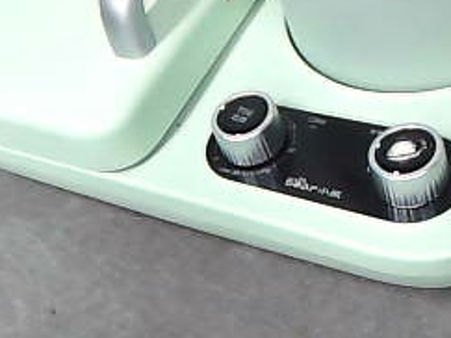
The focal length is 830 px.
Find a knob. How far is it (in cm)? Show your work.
Pixel: (247, 125)
Opposite edges: (233, 97), (265, 162)
Apparent size = √((265 - 233)² + (162 - 97)²) = 72 px
Real size ≈ 3.8 cm
Distance from the camera = focal length · real size / apparent size = 830 · 3.8 / 72 = 43.8 cm
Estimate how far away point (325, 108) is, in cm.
42.5
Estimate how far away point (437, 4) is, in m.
0.365
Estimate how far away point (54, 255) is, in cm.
50.1
